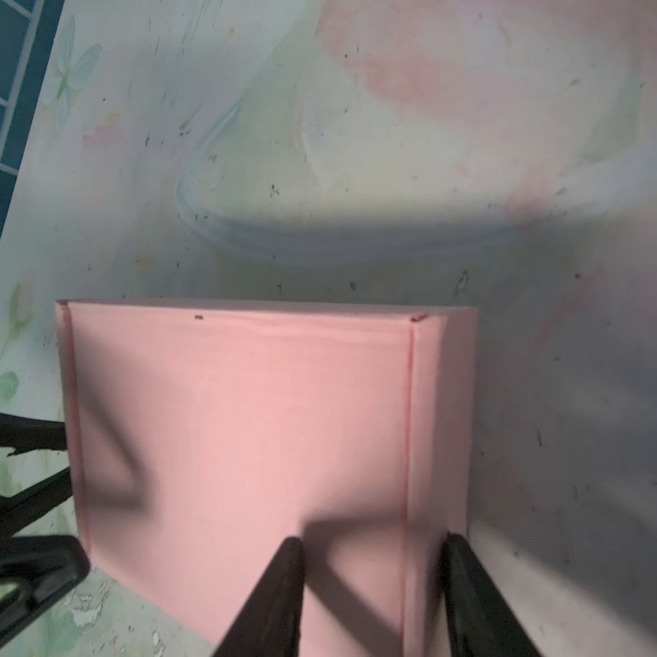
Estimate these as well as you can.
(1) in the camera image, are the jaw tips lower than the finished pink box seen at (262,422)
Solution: yes
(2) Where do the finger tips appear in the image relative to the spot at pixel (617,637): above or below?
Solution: above
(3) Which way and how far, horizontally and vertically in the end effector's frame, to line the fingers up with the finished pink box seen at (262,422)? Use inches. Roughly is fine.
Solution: 1 left, 1 up
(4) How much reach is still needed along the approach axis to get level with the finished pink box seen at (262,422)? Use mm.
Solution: 19
